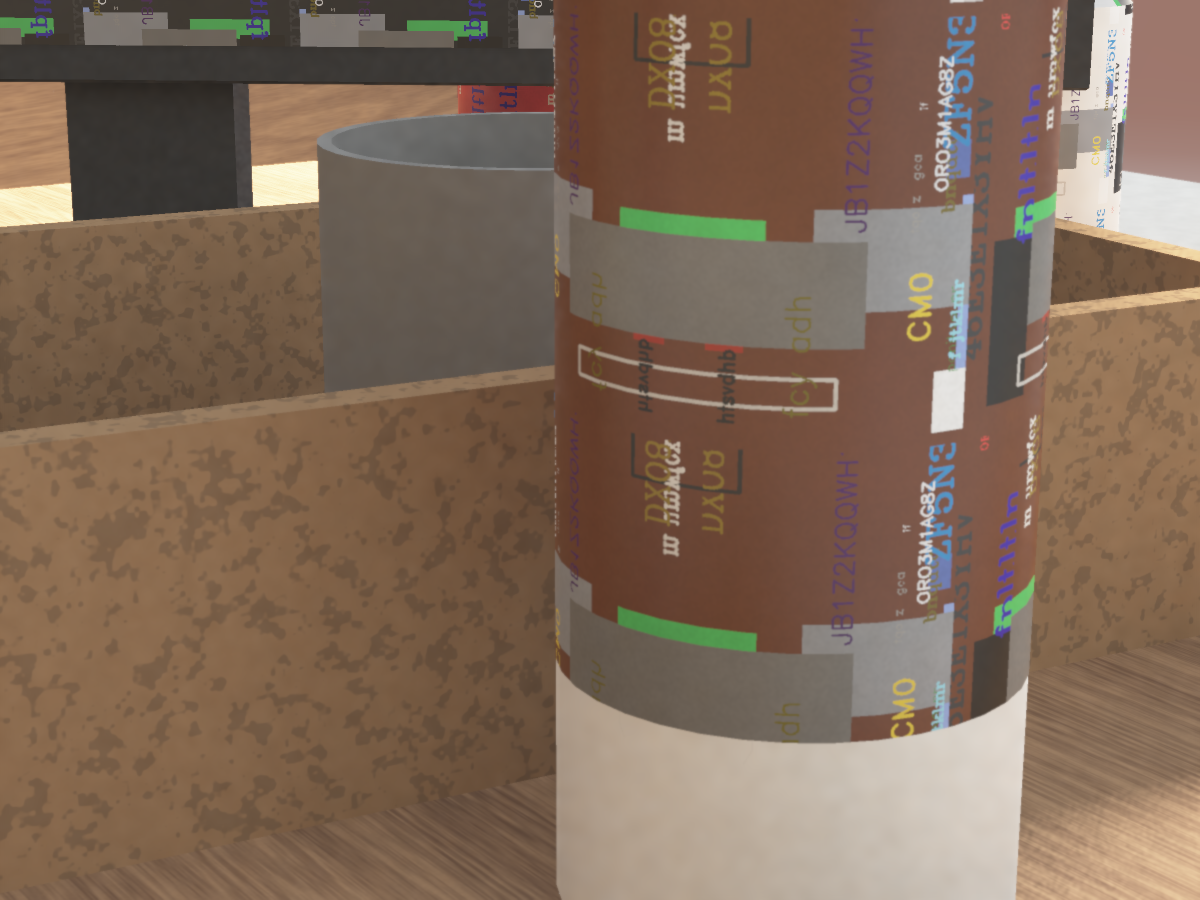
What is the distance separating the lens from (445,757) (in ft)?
1.316

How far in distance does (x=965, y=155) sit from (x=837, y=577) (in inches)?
2.44

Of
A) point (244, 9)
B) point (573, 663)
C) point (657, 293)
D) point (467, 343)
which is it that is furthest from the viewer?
point (244, 9)

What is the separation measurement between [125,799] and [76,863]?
0.043 feet

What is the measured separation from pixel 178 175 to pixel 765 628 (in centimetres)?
45.6

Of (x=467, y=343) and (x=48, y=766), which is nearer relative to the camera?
(x=48, y=766)

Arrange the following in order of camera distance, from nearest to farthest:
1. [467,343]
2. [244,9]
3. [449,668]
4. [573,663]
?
[573,663]
[449,668]
[467,343]
[244,9]

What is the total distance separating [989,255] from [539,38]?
0.410 meters

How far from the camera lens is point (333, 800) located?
392 millimetres

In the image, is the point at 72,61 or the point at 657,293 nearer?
the point at 657,293

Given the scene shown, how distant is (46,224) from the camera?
1.786 feet

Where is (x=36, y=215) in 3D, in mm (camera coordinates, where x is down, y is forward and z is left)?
(-105, 1004, 253)

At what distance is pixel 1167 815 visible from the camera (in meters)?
0.397

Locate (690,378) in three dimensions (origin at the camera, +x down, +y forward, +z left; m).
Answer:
(-0.010, 0.316, -0.013)

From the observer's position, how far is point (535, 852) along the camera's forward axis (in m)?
0.382

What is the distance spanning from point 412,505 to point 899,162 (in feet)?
0.393

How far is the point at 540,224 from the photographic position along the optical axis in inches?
17.02

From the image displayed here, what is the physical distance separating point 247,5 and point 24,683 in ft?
1.280

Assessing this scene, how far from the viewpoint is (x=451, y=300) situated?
43.9cm

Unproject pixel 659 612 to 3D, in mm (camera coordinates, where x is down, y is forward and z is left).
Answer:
(24, 328, -9)

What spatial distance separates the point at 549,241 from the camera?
433mm

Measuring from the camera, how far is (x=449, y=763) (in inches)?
15.82
